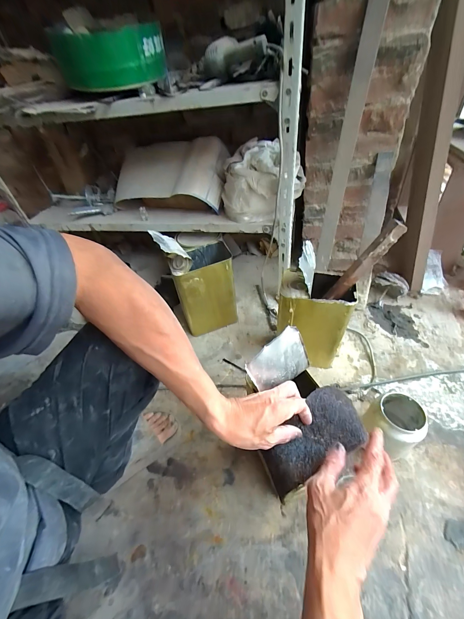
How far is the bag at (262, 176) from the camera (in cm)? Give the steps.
Endpoints: (265, 139), (265, 223)
Physical span ≈ 25.2 cm
Apparent span = 223 − 139 = 84 px
Focal length ≈ 260 px
Distance from the camera = focal length × physical span ÷ apparent span = 260 × 25.2 ÷ 84 = 78.0 cm
